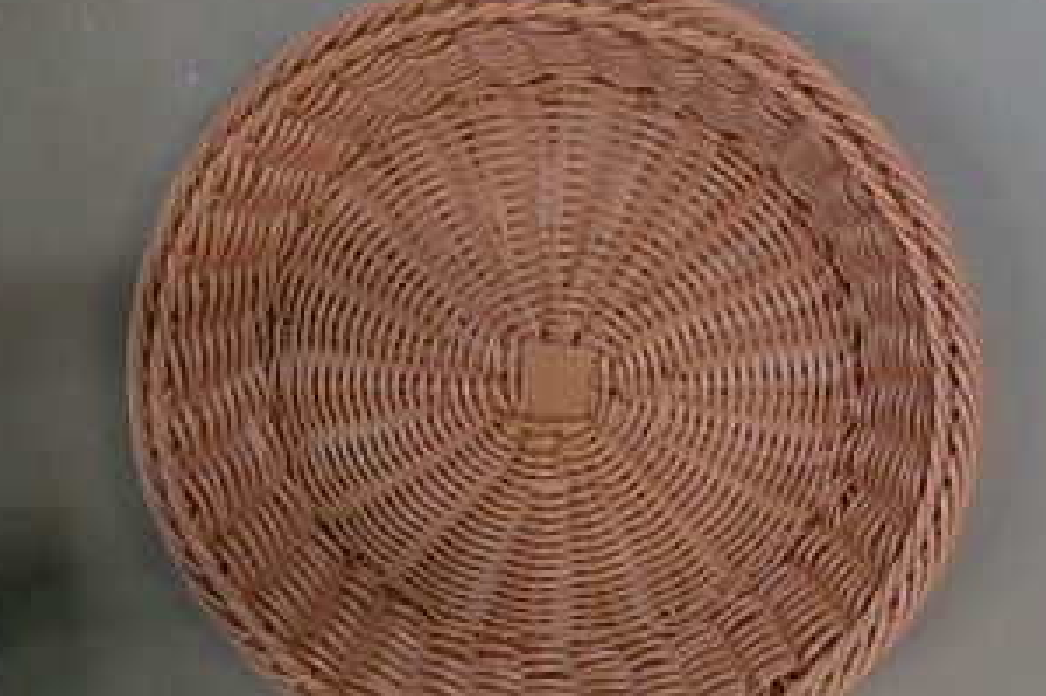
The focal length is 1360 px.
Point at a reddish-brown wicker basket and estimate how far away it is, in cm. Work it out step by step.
Pixel: (557, 354)
Edges: (131, 381), (977, 381)
Size in the image = 977 - 131 = 846 px
Real size ~ 28.8 cm
Distance = focal length * real size / size in the image = 1360 * 28.8 / 846 = 46.3 cm
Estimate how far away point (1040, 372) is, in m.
0.511
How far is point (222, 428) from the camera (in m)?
0.491
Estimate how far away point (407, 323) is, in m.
0.500
